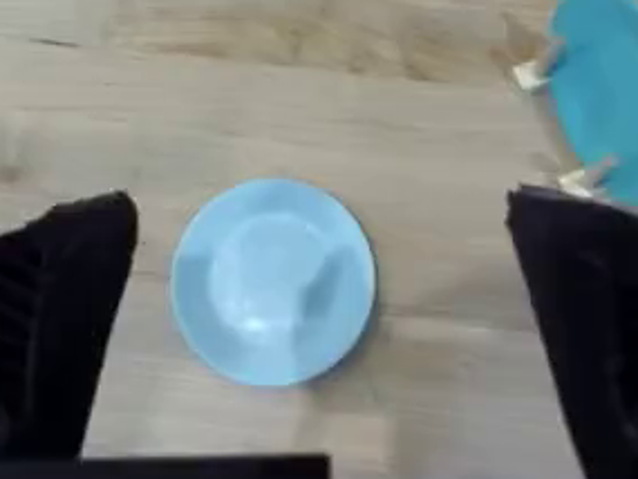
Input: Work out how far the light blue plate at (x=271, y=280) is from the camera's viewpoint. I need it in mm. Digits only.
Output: 458
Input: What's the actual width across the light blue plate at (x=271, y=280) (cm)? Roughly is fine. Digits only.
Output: 12
